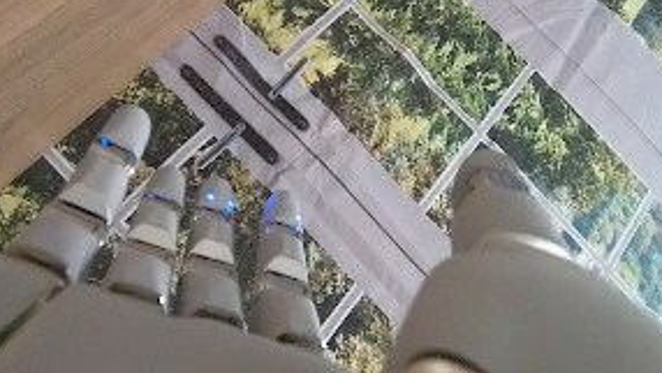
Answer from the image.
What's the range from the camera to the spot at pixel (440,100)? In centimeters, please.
Somewhere near 57.2 centimeters.
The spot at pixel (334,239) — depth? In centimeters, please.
It's roughly 48.9 centimeters from the lens.
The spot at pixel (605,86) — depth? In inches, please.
I'd estimate 25.6 inches.
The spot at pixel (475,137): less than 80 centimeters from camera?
yes
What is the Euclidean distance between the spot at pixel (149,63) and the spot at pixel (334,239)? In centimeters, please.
approx 23.1 centimeters
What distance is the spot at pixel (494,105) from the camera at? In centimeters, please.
Around 59.4 centimeters.
